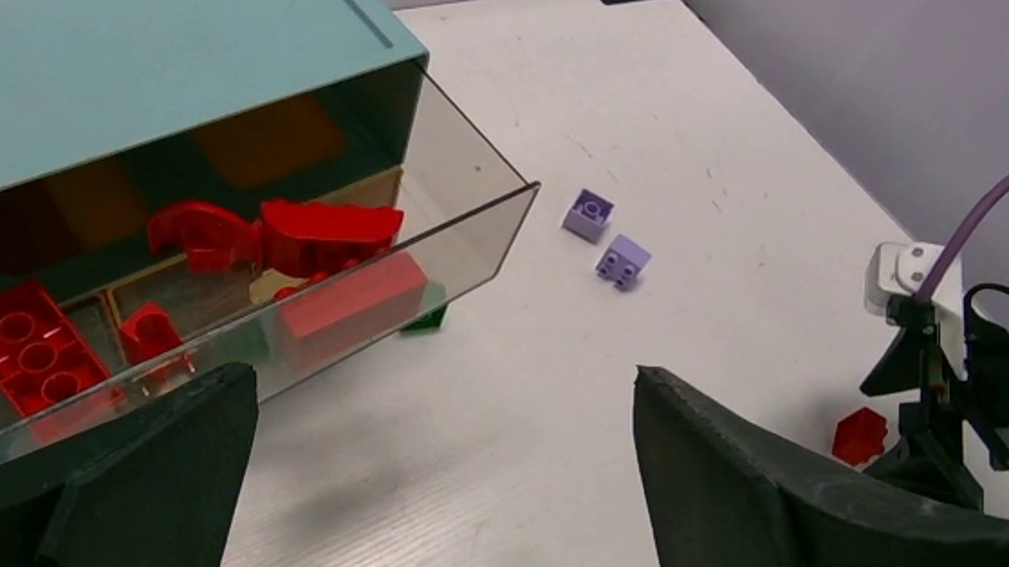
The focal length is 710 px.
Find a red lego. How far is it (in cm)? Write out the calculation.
Pixel: (217, 241)
Edges: (148, 236), (259, 236)
Apparent size = 259 − 148 = 111 px
Real size ≈ 4.8 cm
Distance from the camera = focal length × real size ÷ apparent size = 710 × 4.8 ÷ 111 = 30.7 cm
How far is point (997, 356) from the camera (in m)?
0.420
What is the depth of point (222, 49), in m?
0.297
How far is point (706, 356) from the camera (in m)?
0.566
